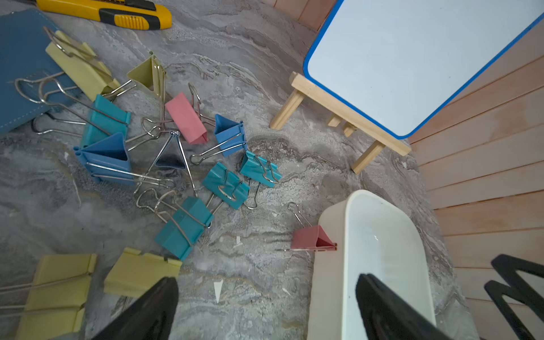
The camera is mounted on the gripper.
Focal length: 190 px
The side-to-side move that centers the gripper on the binder clips at (224, 185) is 5 cm to the left.
